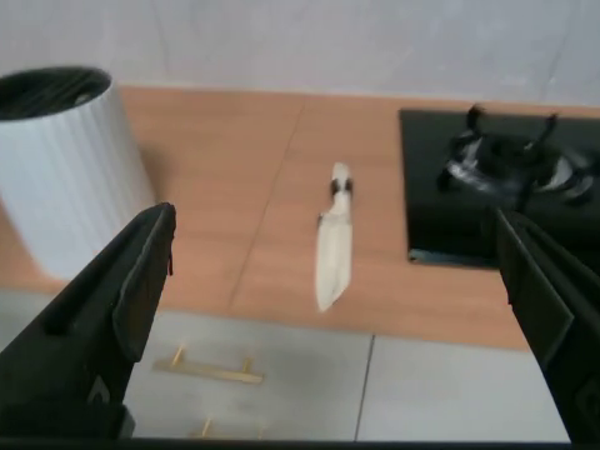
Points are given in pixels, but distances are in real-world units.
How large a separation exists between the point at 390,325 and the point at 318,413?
12.0 centimetres

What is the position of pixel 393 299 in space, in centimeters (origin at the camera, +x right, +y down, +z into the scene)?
(10.6, 8.4, 46.4)

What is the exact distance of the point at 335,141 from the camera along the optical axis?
0.70m

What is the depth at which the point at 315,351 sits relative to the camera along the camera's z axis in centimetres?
42.4

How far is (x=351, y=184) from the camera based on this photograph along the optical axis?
607 millimetres

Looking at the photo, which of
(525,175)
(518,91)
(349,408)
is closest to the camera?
(349,408)

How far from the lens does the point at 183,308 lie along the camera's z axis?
46.0cm

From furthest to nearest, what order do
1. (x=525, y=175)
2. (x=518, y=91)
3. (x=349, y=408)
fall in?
(x=518, y=91), (x=525, y=175), (x=349, y=408)

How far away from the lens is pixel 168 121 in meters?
0.76

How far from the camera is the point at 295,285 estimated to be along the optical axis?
47.9 cm

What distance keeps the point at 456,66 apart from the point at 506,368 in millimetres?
657

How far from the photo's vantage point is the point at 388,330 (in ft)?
1.43

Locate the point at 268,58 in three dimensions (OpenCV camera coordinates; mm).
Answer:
(-70, -366, 891)

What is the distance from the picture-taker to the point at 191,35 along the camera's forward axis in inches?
34.72

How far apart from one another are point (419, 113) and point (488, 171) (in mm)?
194

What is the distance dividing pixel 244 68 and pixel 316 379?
0.73m

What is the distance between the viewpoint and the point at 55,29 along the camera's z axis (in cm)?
91.9

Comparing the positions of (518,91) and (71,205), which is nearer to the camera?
(71,205)

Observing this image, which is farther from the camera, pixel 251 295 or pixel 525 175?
pixel 525 175

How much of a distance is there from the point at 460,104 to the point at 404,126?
0.19 meters

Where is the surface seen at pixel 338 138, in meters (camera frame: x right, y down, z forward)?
(0.066, -0.151, 0.710)

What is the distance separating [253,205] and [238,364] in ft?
0.77

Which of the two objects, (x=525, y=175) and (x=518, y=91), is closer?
(x=525, y=175)
